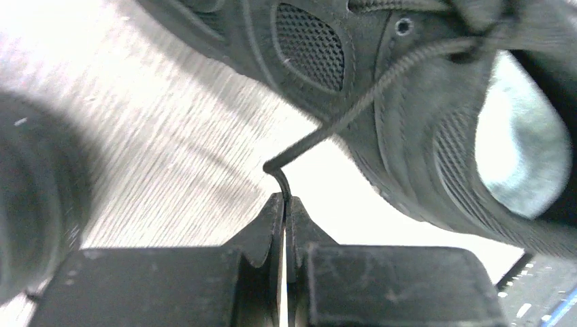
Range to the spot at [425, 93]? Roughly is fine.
roughly 0.08 m
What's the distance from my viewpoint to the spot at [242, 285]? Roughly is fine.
roughly 0.04 m
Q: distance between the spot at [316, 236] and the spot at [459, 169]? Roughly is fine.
roughly 0.05 m
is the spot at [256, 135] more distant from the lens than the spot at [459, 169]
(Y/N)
Y
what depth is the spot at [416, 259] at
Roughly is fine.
roughly 0.03 m
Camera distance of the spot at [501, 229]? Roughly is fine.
roughly 0.10 m
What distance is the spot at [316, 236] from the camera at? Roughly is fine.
roughly 0.09 m
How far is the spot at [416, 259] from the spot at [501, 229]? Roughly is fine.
roughly 0.10 m
